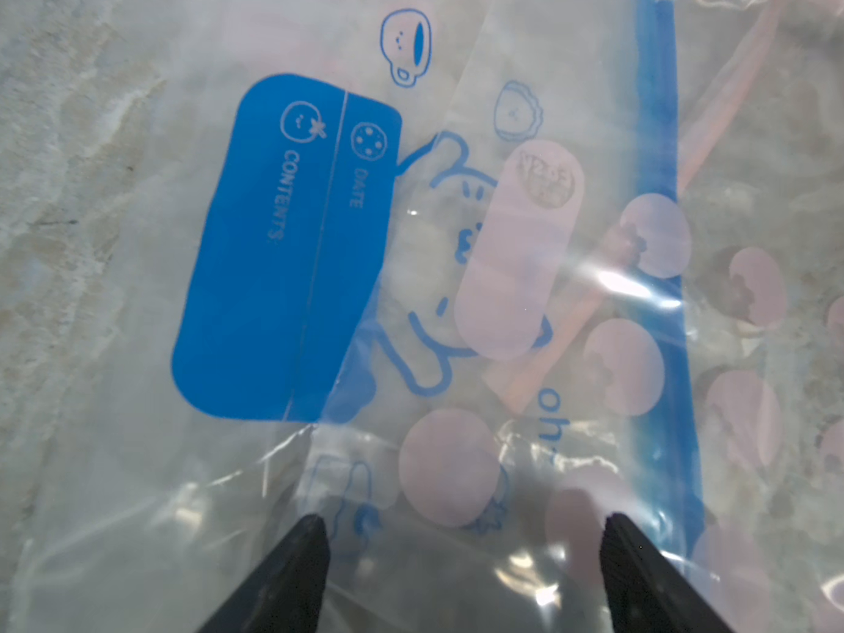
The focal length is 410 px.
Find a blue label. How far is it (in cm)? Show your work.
Location: (298, 215)
Opposite edges: (249, 418), (332, 85)
Apparent span = √((332 - 249)² + (418 - 85)²) = 343 px
Actual span ≈ 10.1 cm
Distance from the camera = focal length · actual span / apparent span = 410 · 10.1 / 343 = 12.1 cm
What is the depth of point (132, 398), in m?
0.108
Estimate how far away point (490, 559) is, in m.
0.104
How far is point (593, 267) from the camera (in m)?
0.130
